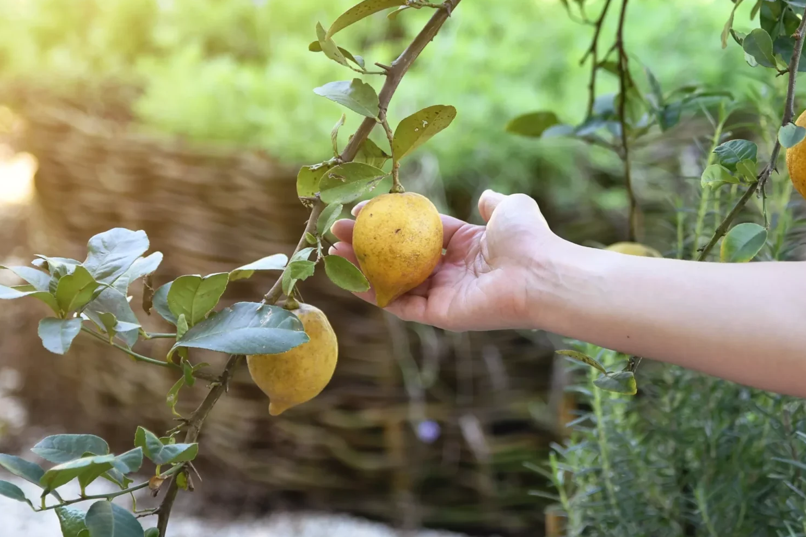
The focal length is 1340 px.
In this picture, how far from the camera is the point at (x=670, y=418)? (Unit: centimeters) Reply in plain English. It's about 130.9 centimeters away.
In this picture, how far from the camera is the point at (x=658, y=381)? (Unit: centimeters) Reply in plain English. It's about 132.4 centimeters away.
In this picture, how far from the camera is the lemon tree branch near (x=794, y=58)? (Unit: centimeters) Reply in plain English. It's about 88.0 centimeters away.
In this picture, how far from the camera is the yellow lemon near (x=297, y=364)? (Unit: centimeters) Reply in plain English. It's about 95.3 centimeters away.
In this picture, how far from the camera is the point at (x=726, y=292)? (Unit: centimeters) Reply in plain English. It's about 91.7 centimeters away.
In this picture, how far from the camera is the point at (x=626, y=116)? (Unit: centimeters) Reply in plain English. It's about 130.5 centimeters away.
